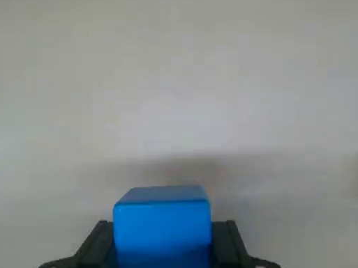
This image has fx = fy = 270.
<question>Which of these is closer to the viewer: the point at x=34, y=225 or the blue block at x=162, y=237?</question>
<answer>the blue block at x=162, y=237</answer>
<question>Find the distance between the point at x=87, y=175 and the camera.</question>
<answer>29.2 cm</answer>
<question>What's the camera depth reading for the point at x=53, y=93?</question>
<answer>29.7 cm</answer>
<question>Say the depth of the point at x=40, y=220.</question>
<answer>29.2 cm</answer>
